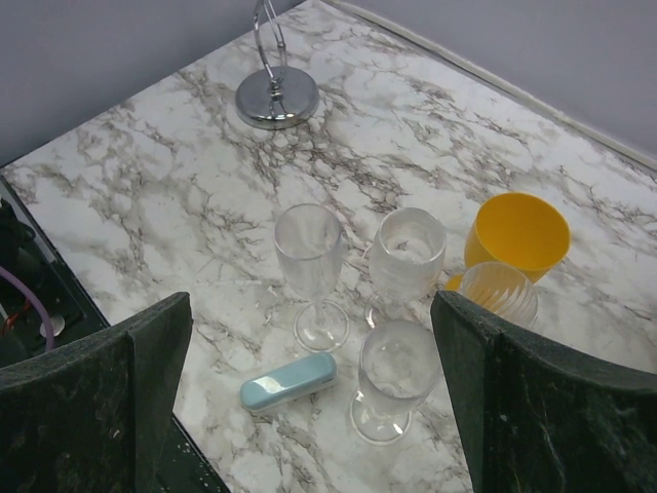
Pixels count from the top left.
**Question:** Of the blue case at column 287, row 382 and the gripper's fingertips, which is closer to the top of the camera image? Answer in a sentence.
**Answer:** The gripper's fingertips are closer to the top edge than the blue case at column 287, row 382.

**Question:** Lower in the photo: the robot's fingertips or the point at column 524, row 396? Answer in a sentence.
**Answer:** The point at column 524, row 396 is lower in the photo.

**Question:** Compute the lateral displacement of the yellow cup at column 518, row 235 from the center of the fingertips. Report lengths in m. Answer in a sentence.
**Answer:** The left-right offset of the yellow cup at column 518, row 235 with respect to the end effector is 0.194 meters to the right.

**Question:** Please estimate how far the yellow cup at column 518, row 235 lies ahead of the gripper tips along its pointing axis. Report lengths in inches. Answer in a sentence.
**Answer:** The remaining forward travel before the fingers are even with the yellow cup at column 518, row 235 is 6.9 inches.

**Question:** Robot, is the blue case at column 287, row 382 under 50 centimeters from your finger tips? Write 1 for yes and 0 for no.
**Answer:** 1

